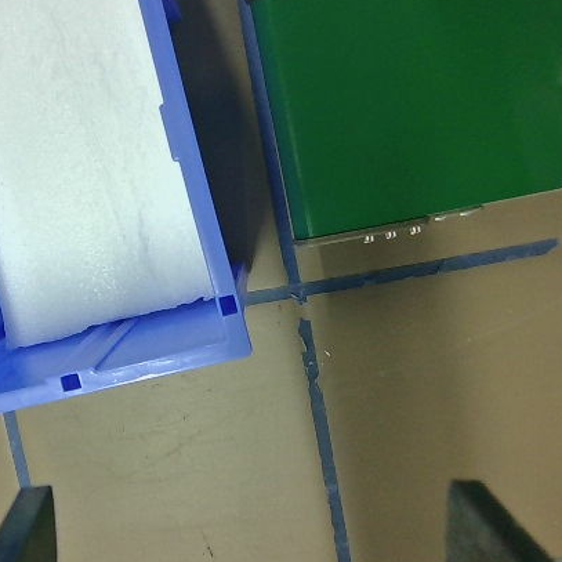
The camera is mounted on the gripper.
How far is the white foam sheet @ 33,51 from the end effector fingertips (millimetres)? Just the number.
365
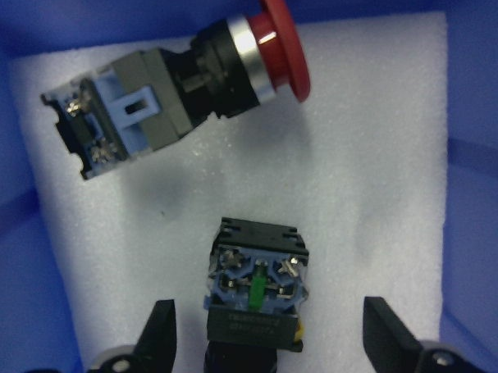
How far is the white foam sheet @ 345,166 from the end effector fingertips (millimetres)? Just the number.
71
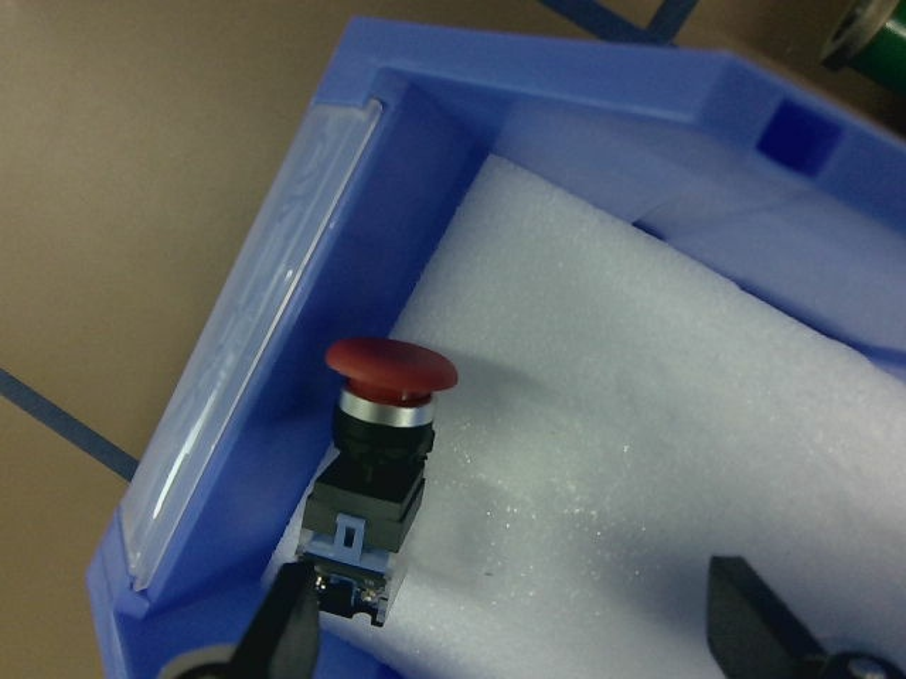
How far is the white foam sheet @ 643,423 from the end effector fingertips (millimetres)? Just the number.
75
